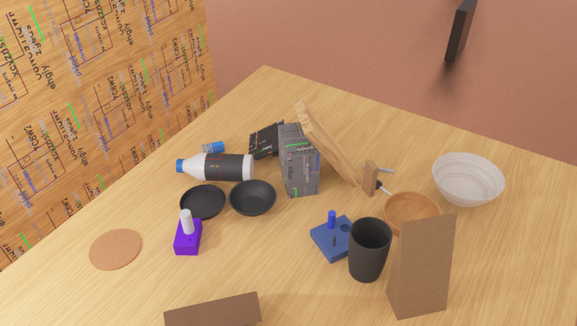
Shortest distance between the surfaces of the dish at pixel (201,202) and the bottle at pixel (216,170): 0.4 inches
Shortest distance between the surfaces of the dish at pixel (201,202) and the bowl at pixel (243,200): 0.5 inches
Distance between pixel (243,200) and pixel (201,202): 3.5 inches
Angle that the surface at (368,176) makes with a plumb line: 0°
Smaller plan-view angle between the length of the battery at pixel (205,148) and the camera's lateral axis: 16°
